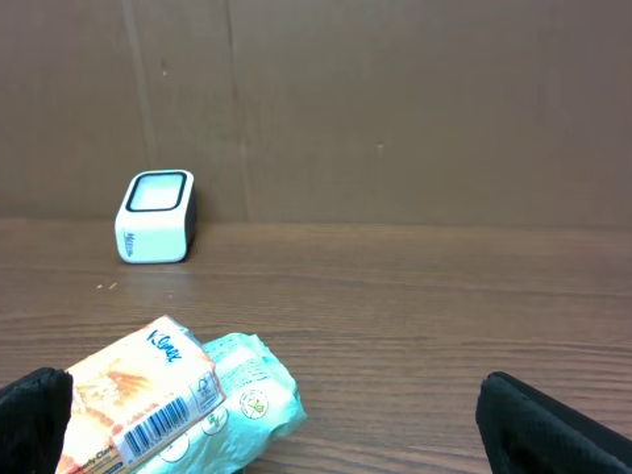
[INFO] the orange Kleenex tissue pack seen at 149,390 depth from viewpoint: 17.7 centimeters.
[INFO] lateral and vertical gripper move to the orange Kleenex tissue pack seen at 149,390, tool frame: Left: 5.3 centimeters, then down: 6.1 centimeters.
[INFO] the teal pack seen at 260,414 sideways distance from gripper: Left: 0.7 centimeters.
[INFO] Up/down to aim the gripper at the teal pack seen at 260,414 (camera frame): Down.
